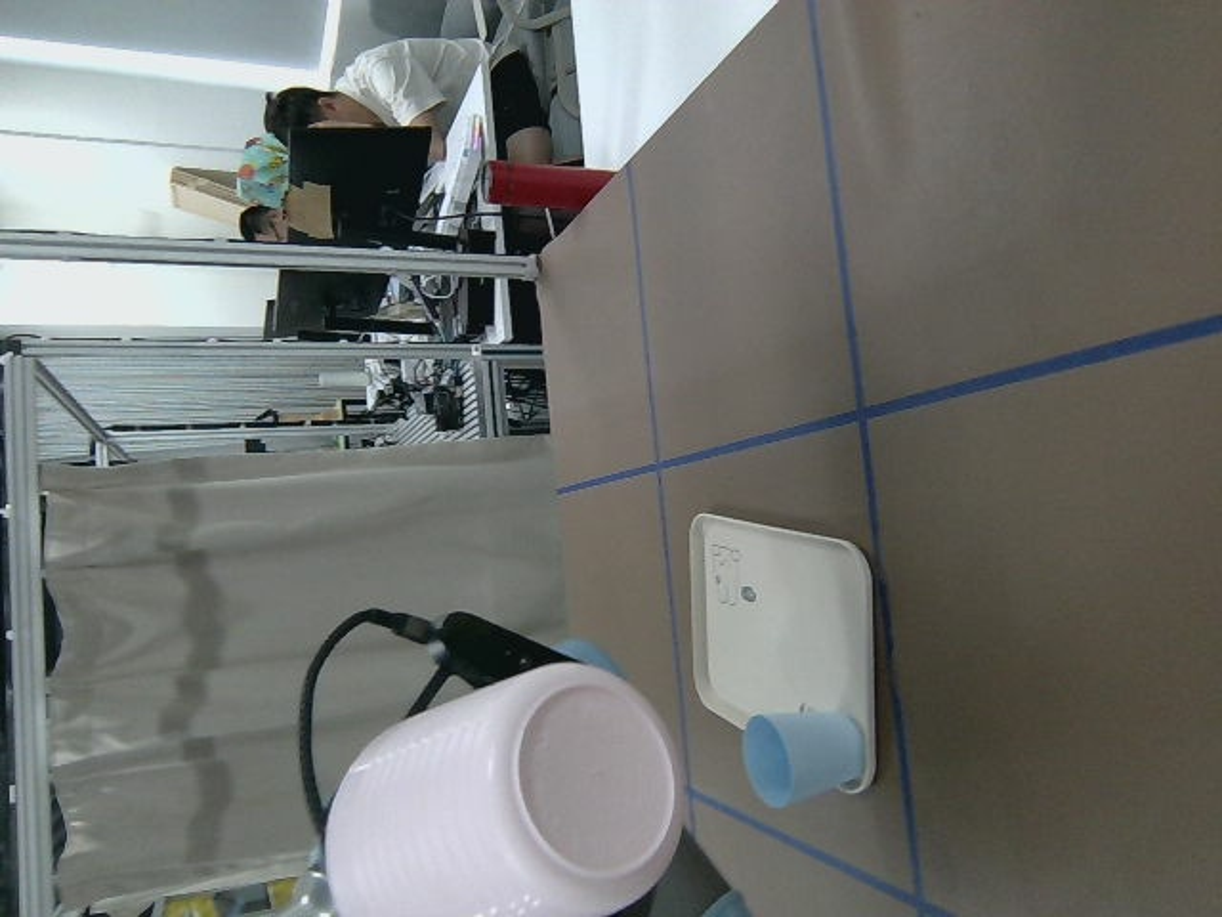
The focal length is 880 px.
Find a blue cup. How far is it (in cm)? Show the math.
Pixel: (799, 755)
Edge pixels: (745, 760), (863, 760)
Size in pixels = 863 − 745 = 118 px
Actual size ≈ 10.0 cm
Distance = focal length × actual size / size in pixels = 880 × 10.0 / 118 = 74.6 cm
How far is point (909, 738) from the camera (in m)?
0.71
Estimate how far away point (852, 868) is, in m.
0.79
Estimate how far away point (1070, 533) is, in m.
0.56
